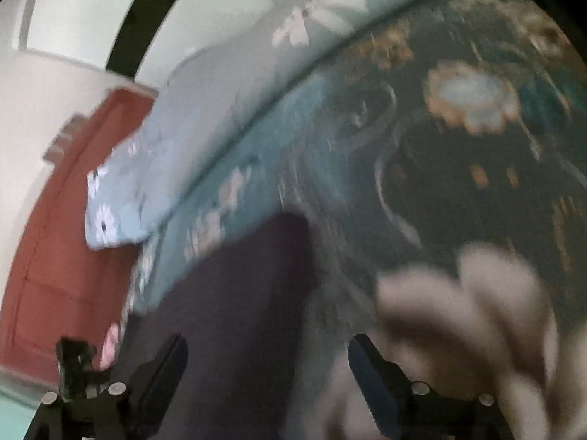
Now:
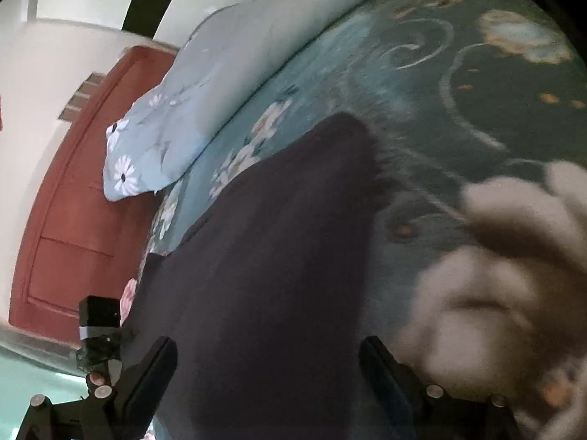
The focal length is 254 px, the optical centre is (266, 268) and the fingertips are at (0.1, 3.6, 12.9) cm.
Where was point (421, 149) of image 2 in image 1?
[351, 241]
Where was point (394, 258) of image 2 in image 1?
[319, 340]
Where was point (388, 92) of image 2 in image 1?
[330, 174]
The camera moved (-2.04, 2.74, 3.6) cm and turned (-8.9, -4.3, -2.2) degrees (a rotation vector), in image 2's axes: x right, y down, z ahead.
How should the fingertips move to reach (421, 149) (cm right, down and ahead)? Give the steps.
Same point in image 1: (351, 241)
Lens distortion: too large to triangulate
Depth: about 11.0 cm
Right of the camera: about 8.6 cm
Down from the camera: about -6.6 cm
From the fingertips = (right, down, depth) - fingertips = (8.6, -6.6, 11.0) - (0.1, 3.6, 12.9) = (8.5, -10.2, -1.9) cm
Is that point where the fingertips would close? no
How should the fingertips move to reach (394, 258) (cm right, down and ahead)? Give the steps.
Same point in image 1: (319, 340)
Lens distortion: too large to triangulate
Depth: about 11.5 cm
Right of the camera: about 6.3 cm
Down from the camera: about -0.5 cm
From the fingertips = (right, down, depth) - fingertips = (6.3, -0.5, 11.5) - (0.1, 3.6, 12.9) = (6.2, -4.1, -1.4) cm
Is that point where the fingertips would close? no
